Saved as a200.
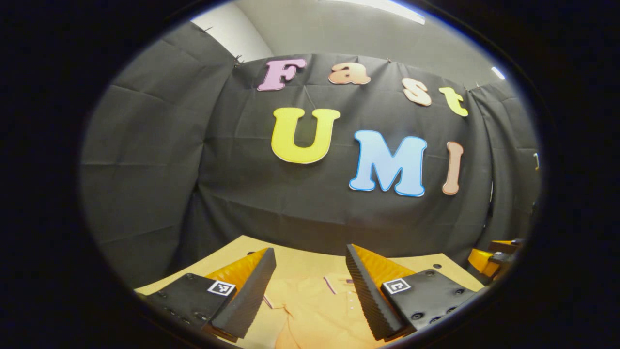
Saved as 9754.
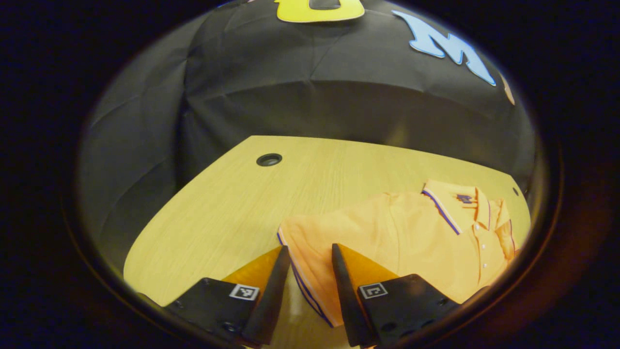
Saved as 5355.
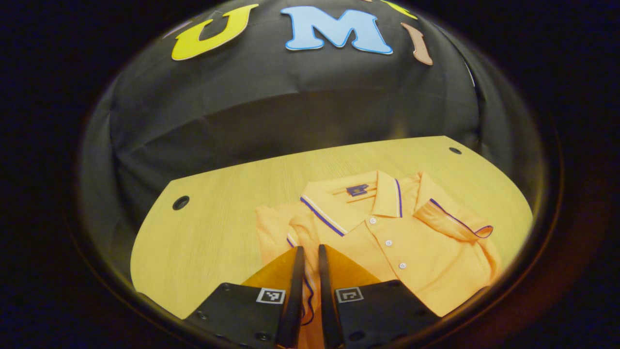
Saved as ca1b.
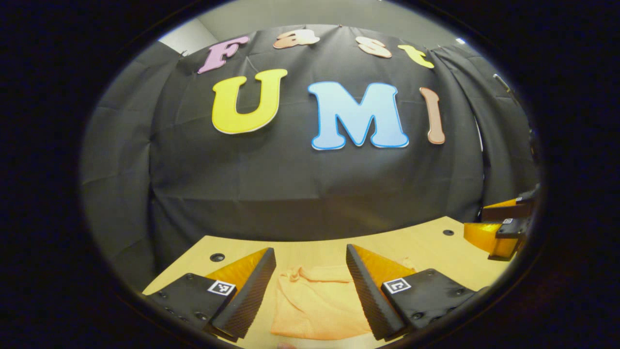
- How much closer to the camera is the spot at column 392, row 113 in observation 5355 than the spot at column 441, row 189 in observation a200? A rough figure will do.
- 20 cm.
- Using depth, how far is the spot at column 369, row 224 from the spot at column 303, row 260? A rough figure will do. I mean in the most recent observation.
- 30 cm.
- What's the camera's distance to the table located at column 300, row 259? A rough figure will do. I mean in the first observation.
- 60 cm.
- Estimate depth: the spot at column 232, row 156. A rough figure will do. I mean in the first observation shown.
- 82 cm.
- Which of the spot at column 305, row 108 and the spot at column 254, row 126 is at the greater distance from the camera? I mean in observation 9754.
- The spot at column 254, row 126.
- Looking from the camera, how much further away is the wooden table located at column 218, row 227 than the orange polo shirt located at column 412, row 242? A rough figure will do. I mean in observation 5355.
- 6 cm.
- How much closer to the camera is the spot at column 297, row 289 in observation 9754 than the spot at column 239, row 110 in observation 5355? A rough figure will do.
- 24 cm.
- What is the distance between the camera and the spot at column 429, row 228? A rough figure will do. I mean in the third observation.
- 16 cm.
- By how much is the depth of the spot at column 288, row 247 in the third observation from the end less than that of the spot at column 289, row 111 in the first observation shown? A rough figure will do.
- 65 cm.
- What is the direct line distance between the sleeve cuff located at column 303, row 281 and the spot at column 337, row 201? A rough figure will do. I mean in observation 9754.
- 12 cm.
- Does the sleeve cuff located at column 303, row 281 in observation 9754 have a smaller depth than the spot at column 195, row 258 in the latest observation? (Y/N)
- Y.
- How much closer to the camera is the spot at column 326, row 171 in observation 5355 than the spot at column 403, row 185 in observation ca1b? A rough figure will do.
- 21 cm.
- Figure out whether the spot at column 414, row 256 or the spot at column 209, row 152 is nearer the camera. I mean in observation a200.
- The spot at column 414, row 256.
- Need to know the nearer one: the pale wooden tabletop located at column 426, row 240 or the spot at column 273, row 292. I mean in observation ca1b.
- The spot at column 273, row 292.
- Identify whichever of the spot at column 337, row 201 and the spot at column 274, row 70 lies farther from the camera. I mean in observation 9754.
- The spot at column 274, row 70.
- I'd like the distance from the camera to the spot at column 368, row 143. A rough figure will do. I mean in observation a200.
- 70 cm.
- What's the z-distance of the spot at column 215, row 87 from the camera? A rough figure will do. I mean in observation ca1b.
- 51 cm.
